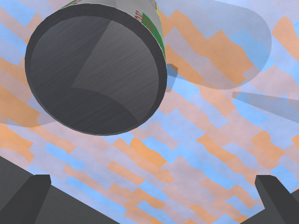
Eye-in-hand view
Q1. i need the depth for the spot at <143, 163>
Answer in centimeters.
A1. 30.7 cm, roughly.

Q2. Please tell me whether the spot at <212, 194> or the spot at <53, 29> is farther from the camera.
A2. The farther one is the spot at <212, 194>.

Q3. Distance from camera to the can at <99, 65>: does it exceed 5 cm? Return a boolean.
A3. True

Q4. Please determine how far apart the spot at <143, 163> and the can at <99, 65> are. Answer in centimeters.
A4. Close to 20.6 cm.

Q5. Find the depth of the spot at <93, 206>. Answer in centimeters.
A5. I'd estimate 34.6 cm.

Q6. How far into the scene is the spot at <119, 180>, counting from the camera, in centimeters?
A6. I'd estimate 32.2 cm.

